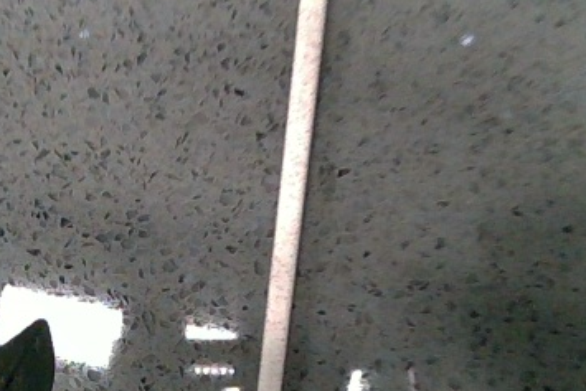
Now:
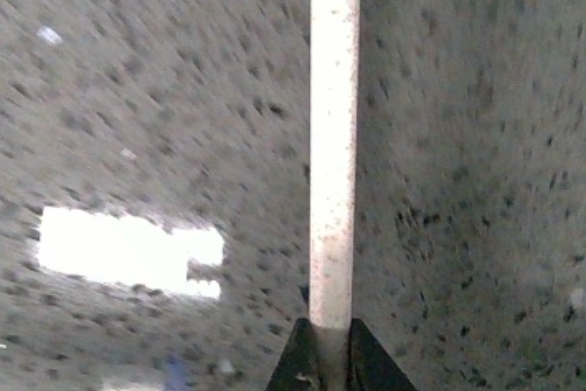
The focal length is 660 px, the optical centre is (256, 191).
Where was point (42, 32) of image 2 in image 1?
[79, 31]
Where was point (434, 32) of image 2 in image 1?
[347, 46]
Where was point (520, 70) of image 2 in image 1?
[403, 73]
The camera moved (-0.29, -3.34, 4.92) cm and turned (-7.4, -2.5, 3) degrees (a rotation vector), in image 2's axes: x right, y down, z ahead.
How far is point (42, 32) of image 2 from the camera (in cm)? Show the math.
Match in image 1: (79, 31)
Lens distortion: small
Corrected for the turn = (79, 31) rotated by (7.4, 2.5, -3) degrees = (93, -51)
Disparity in y = -51 - 32 = -83 px
Pixels from centre = -51 - 191 = -242 px
Depth = (focal length * move down - pixels from centre * move ahead) / disparity = (660 * (-3.34) - (-242) * 4.92) / (-83) = (-2204.4 - (-1190.64)) / (-83) = -1013.76 / (-83) = 12.2 cm
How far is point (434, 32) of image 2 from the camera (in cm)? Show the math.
Match in image 1: (347, 46)
Lens distortion: small
Corrected for the turn = (347, 46) rotated by (7.4, 2.5, -3) degrees = (370, -53)
Disparity in y = -53 - 32 = -85 px
Pixels from centre = -53 - 191 = -244 px
Depth = (focal length * move down - pixels from centre * move ahead) / disparity = (660 * (-3.34) - (-244) * 4.92) / (-85) = (-2204.4 - (-1200.48)) / (-85) = -1003.92 / (-85) = 11.8 cm
